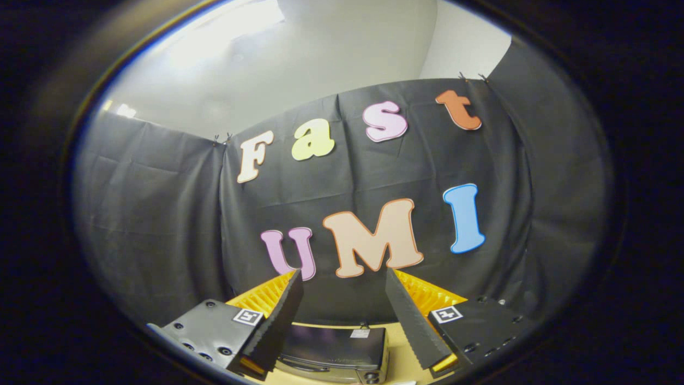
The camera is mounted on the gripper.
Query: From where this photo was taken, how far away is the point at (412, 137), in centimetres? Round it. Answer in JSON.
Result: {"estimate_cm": 70}
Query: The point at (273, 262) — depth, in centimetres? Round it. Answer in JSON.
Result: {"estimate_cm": 77}
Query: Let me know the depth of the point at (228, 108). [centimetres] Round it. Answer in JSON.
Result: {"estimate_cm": 100}
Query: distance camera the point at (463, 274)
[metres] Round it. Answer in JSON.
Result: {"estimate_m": 0.53}
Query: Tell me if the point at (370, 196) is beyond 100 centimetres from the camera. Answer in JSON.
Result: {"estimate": false}
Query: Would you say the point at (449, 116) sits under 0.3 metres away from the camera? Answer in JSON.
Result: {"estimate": false}
